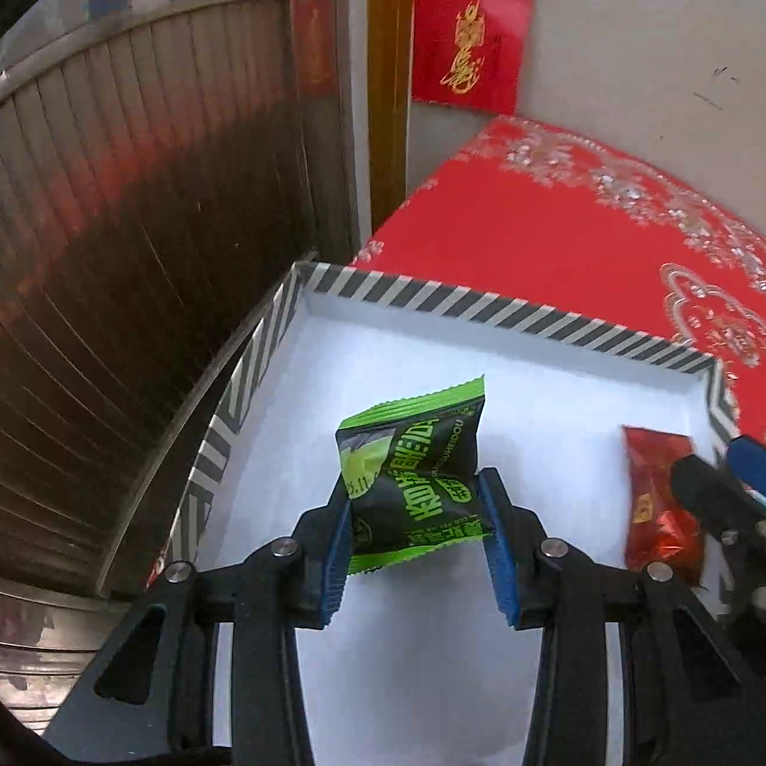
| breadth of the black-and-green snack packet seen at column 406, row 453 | 4.1 centimetres |
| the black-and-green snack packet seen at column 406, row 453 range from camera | 10.4 centimetres |
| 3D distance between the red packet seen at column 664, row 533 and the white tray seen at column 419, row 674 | 10.9 centimetres |
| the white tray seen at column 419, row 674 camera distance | 10.2 centimetres |
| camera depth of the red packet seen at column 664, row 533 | 11.2 centimetres |
